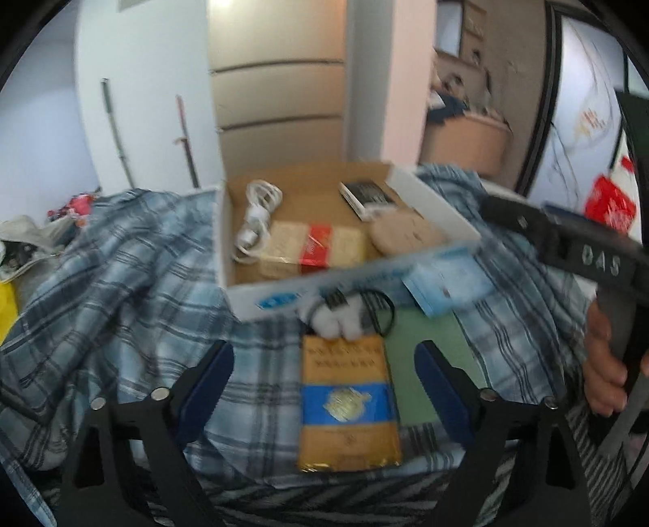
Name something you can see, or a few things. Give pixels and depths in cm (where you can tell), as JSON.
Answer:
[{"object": "open cardboard box", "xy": [226, 243]}, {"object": "orange-and-blue packet", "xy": [347, 401], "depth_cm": 12.7}, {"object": "light blue wipes pack", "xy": [445, 283], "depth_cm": 17.7}, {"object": "blue plaid shirt", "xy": [122, 264], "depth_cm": 19.3}]

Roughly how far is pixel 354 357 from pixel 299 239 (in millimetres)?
116

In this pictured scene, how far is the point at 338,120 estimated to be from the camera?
89.2cm

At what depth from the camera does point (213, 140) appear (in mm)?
1207

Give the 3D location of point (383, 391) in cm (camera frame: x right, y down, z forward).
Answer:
(3.5, 6.9, 13.1)

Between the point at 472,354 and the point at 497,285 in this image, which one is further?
the point at 497,285

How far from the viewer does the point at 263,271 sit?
0.209 meters

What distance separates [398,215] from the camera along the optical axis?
267 millimetres

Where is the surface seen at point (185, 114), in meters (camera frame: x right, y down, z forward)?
(-0.782, -0.893, 1.030)

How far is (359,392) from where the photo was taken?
5.15 inches

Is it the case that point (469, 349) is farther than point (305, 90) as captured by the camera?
No

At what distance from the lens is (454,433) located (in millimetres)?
62

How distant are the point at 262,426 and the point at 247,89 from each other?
99.8 cm

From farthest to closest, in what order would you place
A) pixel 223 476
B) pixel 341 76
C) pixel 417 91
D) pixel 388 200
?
pixel 417 91 > pixel 341 76 > pixel 388 200 > pixel 223 476

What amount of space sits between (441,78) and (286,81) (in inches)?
49.17

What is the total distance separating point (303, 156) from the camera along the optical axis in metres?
0.972

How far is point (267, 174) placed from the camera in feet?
0.930

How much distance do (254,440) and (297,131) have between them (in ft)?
3.339
